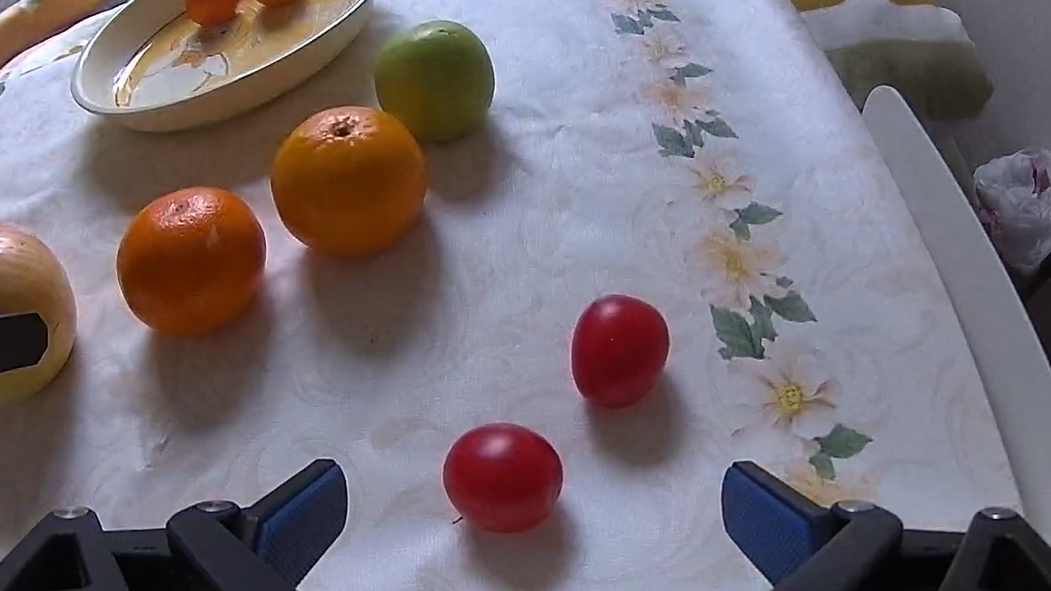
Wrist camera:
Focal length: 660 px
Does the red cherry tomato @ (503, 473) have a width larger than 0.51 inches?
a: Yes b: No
a
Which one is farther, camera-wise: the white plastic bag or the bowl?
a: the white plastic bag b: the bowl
a
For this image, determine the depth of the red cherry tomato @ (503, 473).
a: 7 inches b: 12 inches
a
